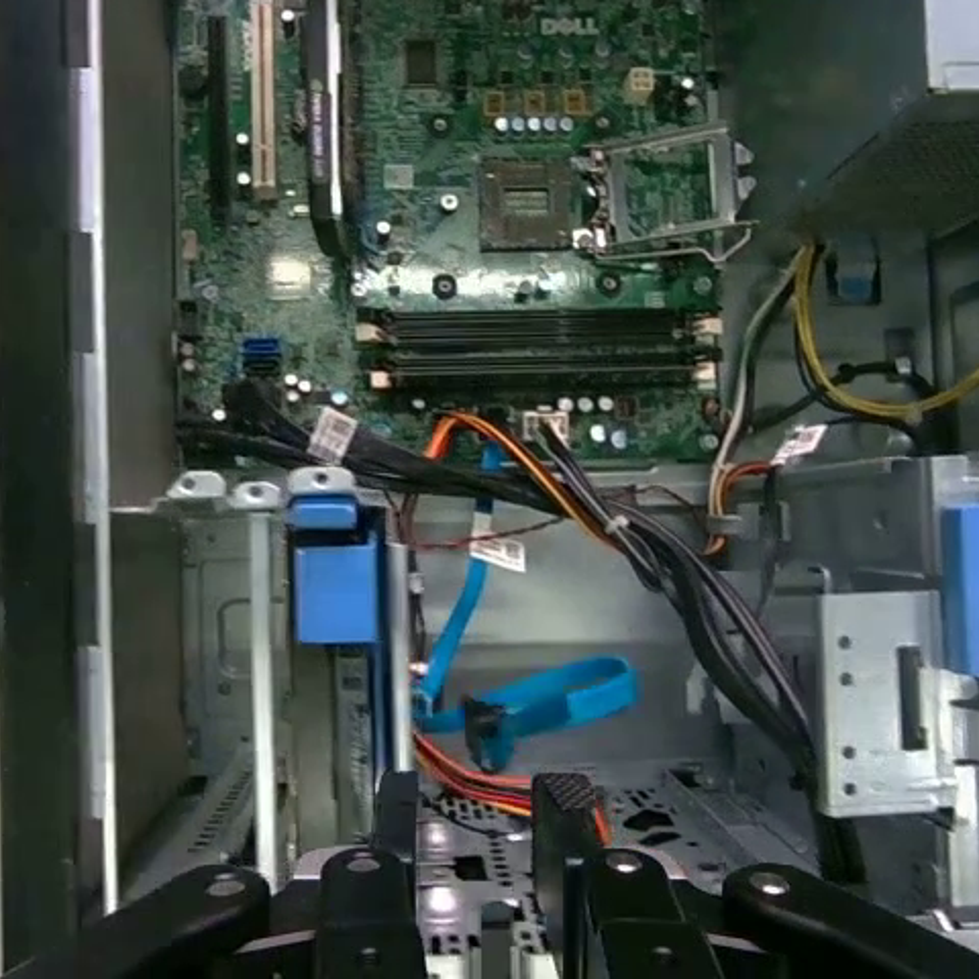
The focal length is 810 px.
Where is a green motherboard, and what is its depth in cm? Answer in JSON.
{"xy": [417, 235], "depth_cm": 36.8}
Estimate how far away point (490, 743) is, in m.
0.19
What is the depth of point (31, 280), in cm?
20.6
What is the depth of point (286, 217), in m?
0.37
